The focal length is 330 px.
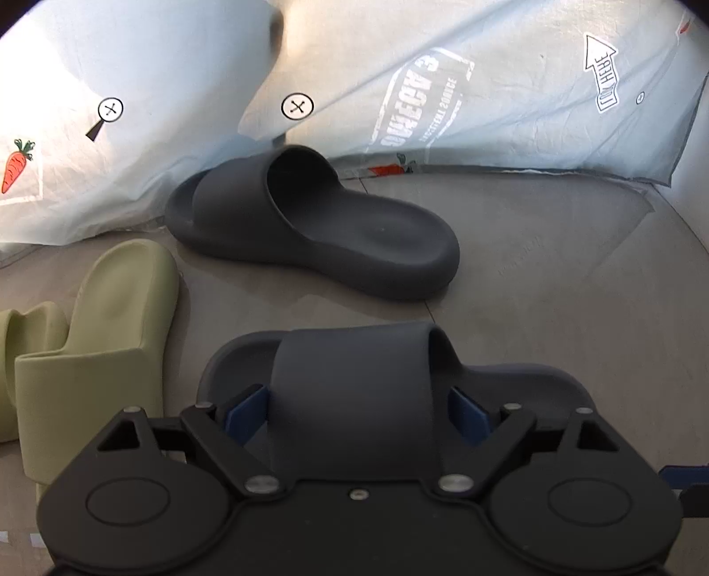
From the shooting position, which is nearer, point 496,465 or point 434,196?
point 496,465

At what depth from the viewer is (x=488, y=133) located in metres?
0.356

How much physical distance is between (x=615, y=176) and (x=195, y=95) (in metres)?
0.731

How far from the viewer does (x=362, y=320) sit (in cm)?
25.4

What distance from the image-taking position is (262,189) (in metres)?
0.219

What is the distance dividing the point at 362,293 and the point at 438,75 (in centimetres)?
25.0

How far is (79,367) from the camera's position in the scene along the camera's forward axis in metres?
0.131

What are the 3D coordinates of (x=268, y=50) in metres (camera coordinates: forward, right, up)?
(0.217, -0.081, 0.229)

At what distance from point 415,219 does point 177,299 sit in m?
0.218

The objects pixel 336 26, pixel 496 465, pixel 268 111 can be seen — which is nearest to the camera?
pixel 496 465

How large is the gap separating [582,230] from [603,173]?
261 mm

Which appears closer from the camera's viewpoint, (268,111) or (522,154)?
(268,111)

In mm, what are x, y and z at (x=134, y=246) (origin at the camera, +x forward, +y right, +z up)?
(230, -192, 54)

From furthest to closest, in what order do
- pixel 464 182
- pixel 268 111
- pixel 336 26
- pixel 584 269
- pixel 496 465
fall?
pixel 464 182, pixel 584 269, pixel 268 111, pixel 336 26, pixel 496 465

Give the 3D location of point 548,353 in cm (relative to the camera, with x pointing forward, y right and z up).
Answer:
(25.3, 16.5, -3.9)

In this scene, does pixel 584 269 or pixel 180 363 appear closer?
pixel 180 363

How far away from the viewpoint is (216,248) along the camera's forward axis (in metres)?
0.260

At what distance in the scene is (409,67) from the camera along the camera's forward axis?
266 mm

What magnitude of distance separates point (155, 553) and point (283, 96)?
33.1 centimetres

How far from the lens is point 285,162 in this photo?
0.786 feet

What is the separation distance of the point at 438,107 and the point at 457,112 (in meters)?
0.027

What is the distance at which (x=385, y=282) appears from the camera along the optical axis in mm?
253

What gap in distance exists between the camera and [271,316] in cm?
24.8
